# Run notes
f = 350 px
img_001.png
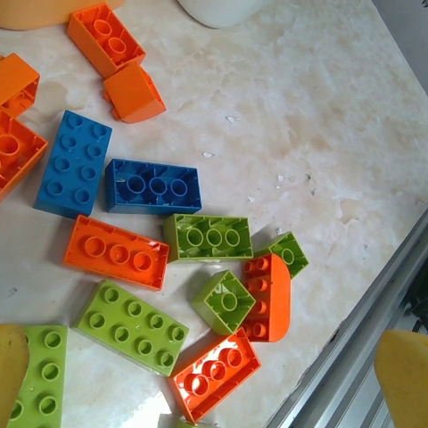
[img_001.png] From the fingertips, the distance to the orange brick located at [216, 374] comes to 161 millimetres.
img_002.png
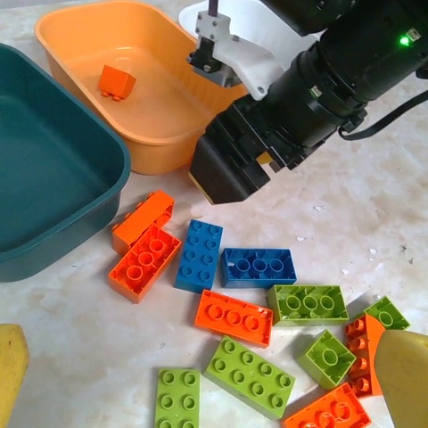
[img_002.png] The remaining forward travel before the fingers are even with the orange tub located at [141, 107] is 378 millimetres.
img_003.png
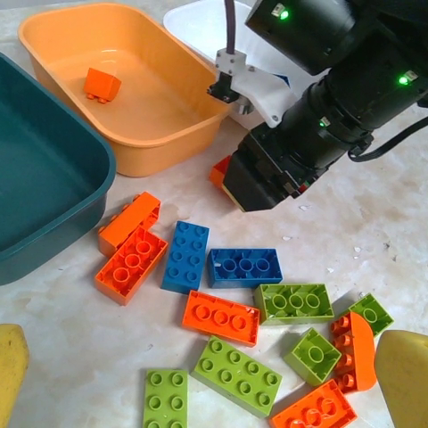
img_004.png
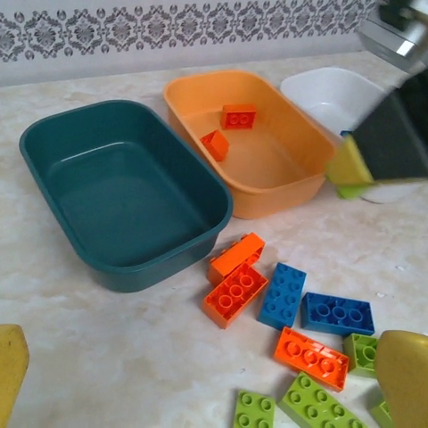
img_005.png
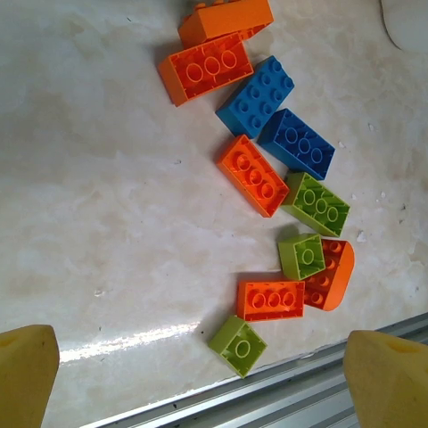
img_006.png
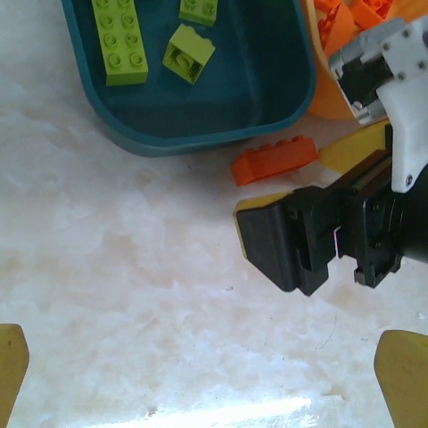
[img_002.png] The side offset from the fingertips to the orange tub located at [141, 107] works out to 74 millimetres left.
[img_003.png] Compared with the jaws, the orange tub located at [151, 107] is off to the left.
